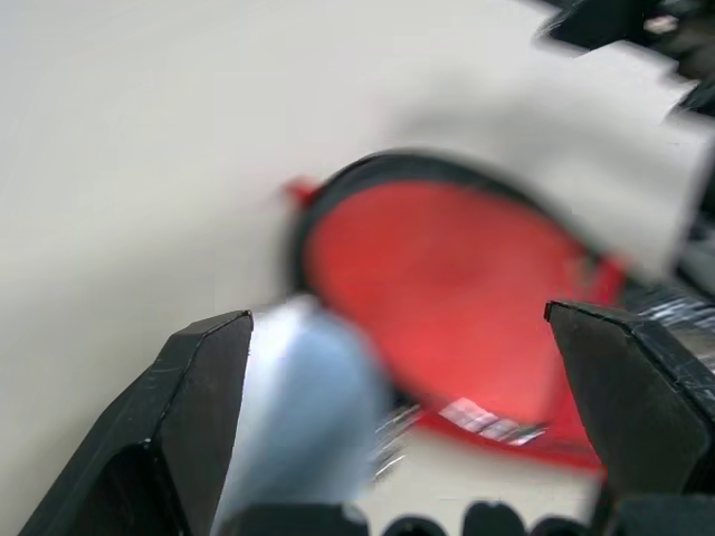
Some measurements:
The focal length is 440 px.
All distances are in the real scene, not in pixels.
The spot at (487, 185) and the spot at (116, 409) are 25.3cm apart.
The camera is separated from the spot at (487, 185) by 27.6cm.
The straight-line distance between the spot at (165, 411) and the spot at (223, 390) is 2.1cm.
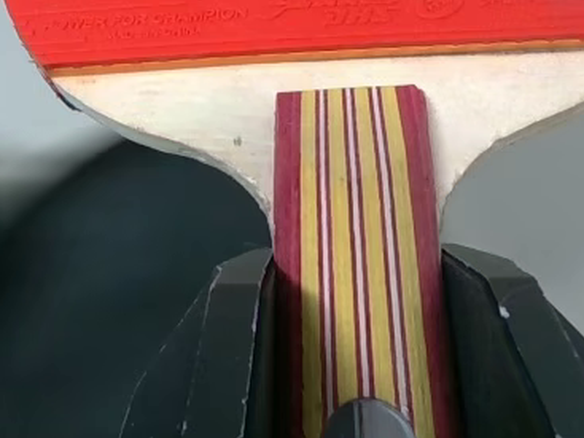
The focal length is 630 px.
The spot at (576, 348) and the spot at (309, 222) are 3.9cm apart.
The camera is separated from the spot at (446, 295) by 8.9cm.
The straight-line distance between the spot at (287, 398) and the spot at (446, 295) is 2.8cm.
